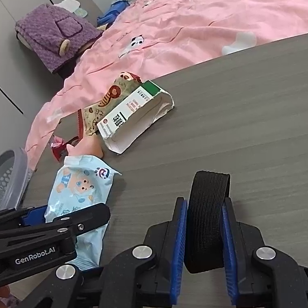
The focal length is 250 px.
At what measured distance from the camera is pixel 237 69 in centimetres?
24.9

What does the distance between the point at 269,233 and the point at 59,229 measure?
132 mm

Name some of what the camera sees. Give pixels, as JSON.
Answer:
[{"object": "black elastic band", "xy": [206, 220]}]

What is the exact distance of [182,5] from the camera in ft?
2.737

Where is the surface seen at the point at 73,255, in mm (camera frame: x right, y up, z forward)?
(-53, -62, 142)

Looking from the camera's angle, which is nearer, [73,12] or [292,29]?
[292,29]

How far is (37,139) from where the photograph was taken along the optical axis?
0.741 meters

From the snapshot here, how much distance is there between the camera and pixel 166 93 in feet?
0.839

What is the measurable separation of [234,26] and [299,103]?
34.6 centimetres

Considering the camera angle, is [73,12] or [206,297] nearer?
[206,297]

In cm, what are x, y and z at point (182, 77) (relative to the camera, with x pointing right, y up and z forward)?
(3.3, 9.5, 30.0)

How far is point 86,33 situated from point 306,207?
1739mm

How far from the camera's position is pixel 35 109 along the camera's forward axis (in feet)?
5.368

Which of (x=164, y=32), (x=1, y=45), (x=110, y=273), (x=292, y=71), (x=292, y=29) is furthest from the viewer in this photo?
(x=1, y=45)

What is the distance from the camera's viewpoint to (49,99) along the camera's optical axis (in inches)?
68.83

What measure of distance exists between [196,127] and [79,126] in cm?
19.6

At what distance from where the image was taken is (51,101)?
0.876 m

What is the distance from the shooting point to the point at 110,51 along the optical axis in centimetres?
87.5
